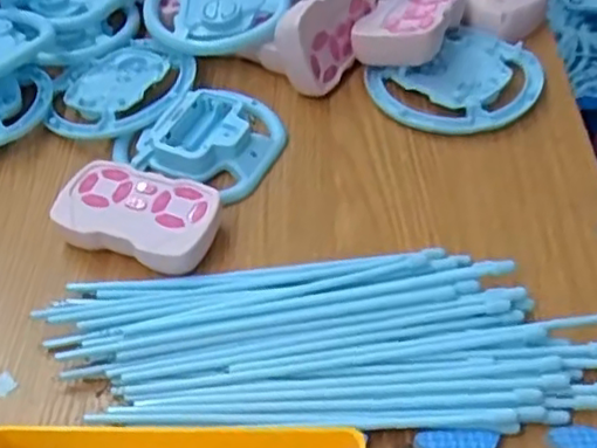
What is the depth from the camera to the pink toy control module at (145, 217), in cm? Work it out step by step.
Opposite edges: (60, 190), (214, 239)
Actual span parallel to the image plane ≈ 8.8 cm
Span in pixels = √((214 − 60)² + (239 − 190)²) = 162 px
Focal length ≈ 730 px
Depth = focal length × actual span ÷ span in pixels = 730 × 8.8 ÷ 162 = 39.7 cm
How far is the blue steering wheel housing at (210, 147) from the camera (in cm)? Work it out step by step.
Opposite edges: (116, 140), (249, 195)
Actual span parallel to the image plane ≈ 8.7 cm
Span in pixels = √((249 − 116)² + (195 − 140)²) = 144 px
Depth = focal length × actual span ÷ span in pixels = 730 × 8.7 ÷ 144 = 44.1 cm
